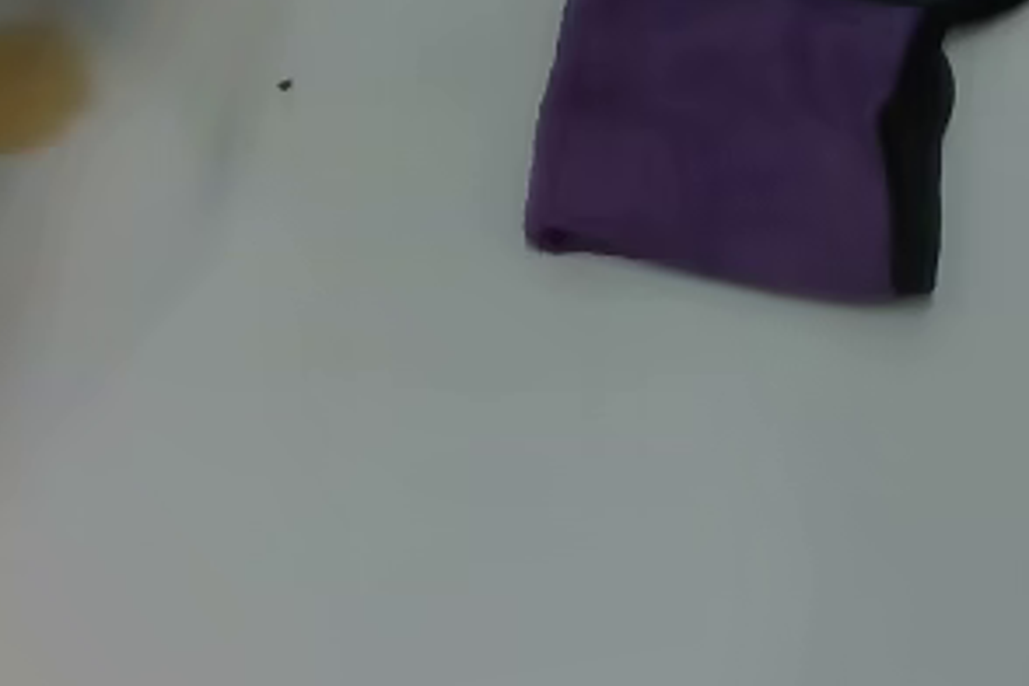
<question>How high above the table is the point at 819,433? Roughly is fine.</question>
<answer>0 cm</answer>
